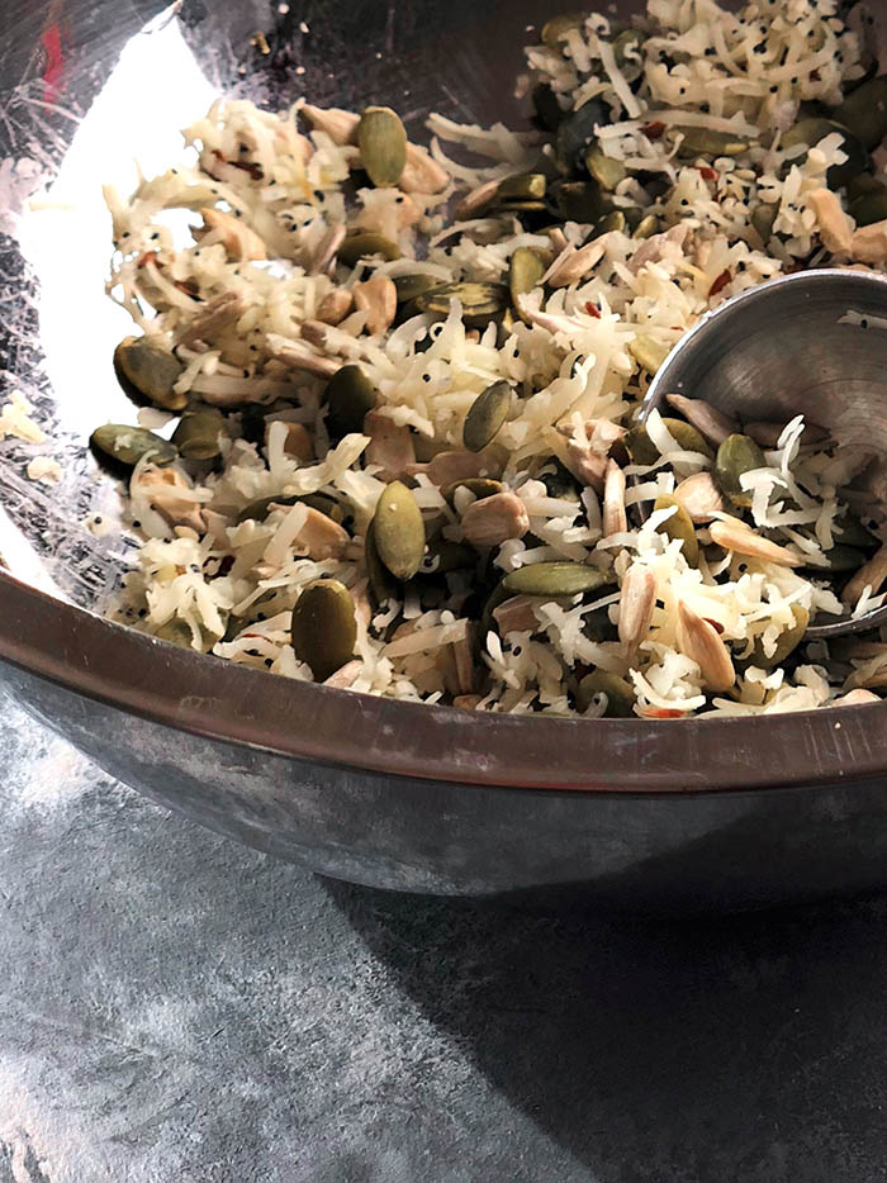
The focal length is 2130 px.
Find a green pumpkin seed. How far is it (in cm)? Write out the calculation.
Location: (555, 579)
Edges: (502, 582), (611, 576)
Apparent size = sqrt((611 - 502)^2 + (582 - 576)^2) = 109 px
Actual size ≈ 1.2 cm
Depth = focal length * actual size / apparent size = 2130 * 1.2 / 109 = 23.4 cm
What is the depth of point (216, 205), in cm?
30.3
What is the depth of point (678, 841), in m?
0.20
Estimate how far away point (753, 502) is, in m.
0.25
